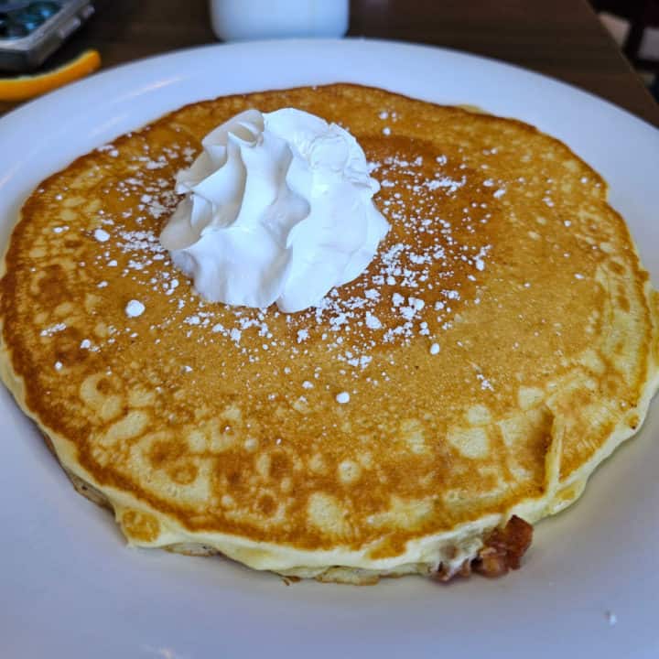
Planning a pinch grasp on the swirl of whipped cream @ [275, 210]: how wide is it (centimetres)?
=> 5.8 centimeters.
Find the real distance, not the image one, between the swirl of whipped cream @ [275, 210] and the bacon piece @ [504, 548]. I need it in centimetres.
=> 10.6 centimeters.
